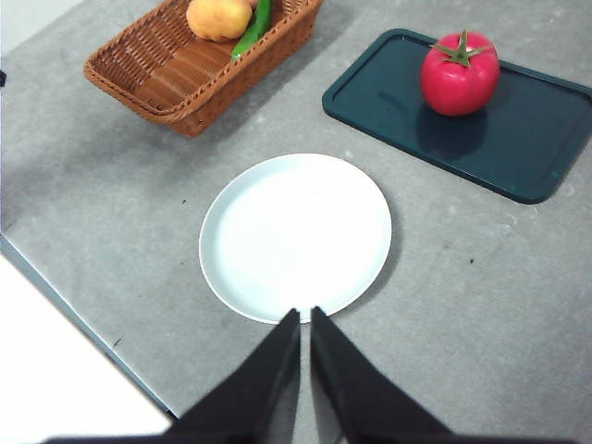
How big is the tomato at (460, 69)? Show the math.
True size: about 8.1 cm
Edges: (460, 32), (460, 116)
Size in pixels = 116 - 32 = 84 px
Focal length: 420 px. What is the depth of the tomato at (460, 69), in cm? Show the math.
Depth = focal length * true size / size in pixels = 420 * 8.1 / 84 = 40.5 cm
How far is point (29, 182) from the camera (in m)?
0.525
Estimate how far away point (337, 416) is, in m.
0.078
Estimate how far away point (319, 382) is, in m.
0.100
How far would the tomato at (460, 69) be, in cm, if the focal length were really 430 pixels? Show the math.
Depth = focal length * true size / size in pixels = 430 * 8.1 / 84 = 41.5 cm
